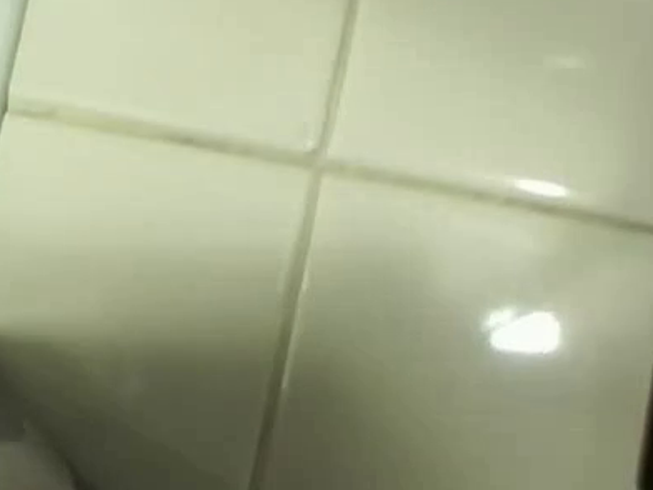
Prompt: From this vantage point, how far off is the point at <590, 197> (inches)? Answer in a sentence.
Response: From where the picture was taken, the point at <590, 197> is about 11.9 inches away.

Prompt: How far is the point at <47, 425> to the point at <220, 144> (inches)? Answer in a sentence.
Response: A straight line from the point at <47, 425> to the point at <220, 144> would be 3.2 inches long.

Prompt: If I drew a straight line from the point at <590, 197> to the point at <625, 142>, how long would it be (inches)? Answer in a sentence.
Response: Taking depth into account, the point at <590, 197> and the point at <625, 142> are 0.6 inches apart.

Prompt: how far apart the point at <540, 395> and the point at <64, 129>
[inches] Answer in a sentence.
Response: A string stretched from the point at <540, 395> to the point at <64, 129> would measure 5.2 inches.

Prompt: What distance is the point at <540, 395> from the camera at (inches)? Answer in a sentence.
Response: The distance from the camera to the point at <540, 395> is 11.8 inches.

